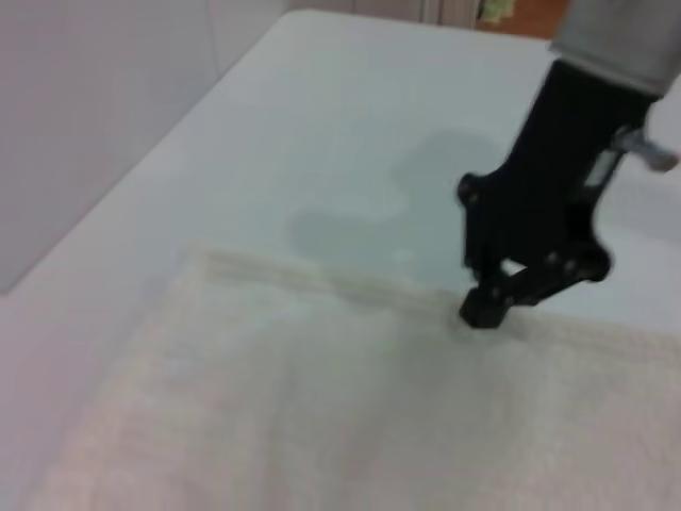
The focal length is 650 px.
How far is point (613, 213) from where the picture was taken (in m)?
0.465

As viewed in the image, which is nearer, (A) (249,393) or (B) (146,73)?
(A) (249,393)

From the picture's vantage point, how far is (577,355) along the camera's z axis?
368 mm

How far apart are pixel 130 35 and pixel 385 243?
236mm

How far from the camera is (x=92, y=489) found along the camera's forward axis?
314mm

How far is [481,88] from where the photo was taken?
59.7cm

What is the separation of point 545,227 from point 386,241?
0.144 m

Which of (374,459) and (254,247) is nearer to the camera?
(374,459)

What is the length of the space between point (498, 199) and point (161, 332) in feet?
0.680

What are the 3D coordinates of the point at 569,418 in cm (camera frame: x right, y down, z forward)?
(12.2, 8.3, 33.8)

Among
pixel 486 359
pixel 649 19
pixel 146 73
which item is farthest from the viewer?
pixel 146 73

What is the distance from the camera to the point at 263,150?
528 millimetres

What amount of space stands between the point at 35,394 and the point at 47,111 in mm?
175

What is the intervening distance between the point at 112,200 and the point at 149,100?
89 millimetres

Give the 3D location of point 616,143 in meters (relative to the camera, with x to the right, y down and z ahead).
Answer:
(0.126, -0.051, 0.292)

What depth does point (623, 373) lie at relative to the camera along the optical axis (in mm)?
359

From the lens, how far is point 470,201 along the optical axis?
360 mm

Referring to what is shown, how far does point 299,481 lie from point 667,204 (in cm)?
33.4

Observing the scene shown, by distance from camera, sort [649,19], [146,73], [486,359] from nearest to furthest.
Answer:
[649,19] → [486,359] → [146,73]

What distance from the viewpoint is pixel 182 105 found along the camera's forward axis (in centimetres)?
56.1

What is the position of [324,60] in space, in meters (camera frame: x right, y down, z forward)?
(-0.009, -0.196, 0.644)

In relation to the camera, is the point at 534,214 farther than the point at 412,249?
No

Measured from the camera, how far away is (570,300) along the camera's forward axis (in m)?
0.402
